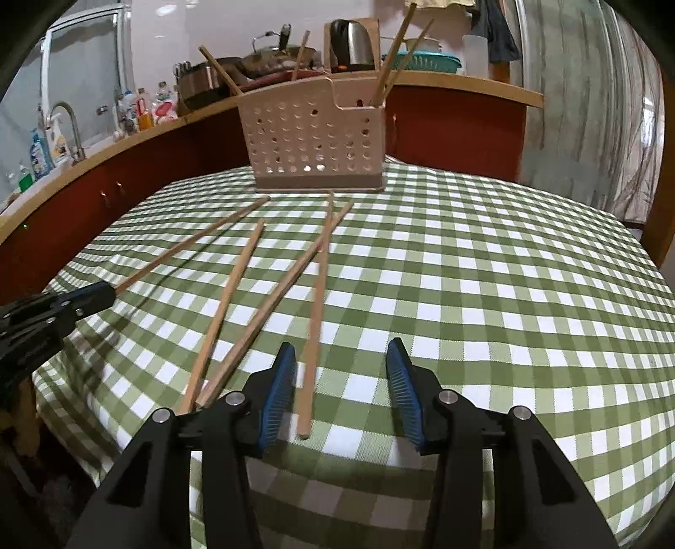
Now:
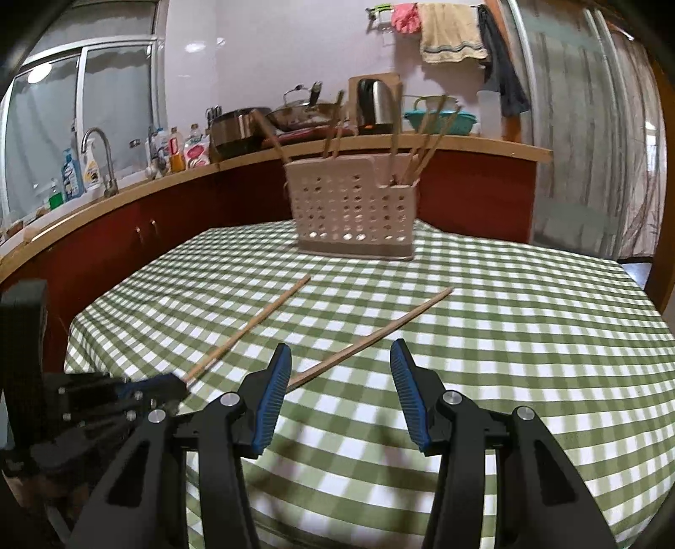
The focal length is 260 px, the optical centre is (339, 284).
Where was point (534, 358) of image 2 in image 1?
[533, 308]
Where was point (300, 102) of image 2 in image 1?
[270, 47]
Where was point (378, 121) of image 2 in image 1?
[352, 62]
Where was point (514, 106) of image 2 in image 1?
[503, 54]
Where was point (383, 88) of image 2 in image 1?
[358, 29]
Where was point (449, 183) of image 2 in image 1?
[429, 121]
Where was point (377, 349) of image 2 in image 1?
[329, 290]
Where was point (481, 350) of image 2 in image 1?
[466, 294]
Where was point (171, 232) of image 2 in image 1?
[136, 192]
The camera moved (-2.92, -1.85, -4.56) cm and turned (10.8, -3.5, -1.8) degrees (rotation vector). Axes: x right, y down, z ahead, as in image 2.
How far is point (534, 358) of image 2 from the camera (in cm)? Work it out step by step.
Same point in image 1: (533, 308)
Lens distortion: too large to triangulate
Depth ≈ 17.4 cm
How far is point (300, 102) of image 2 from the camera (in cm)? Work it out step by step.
Same point in image 1: (270, 47)
Lens distortion: too large to triangulate
Depth ≈ 80.2 cm
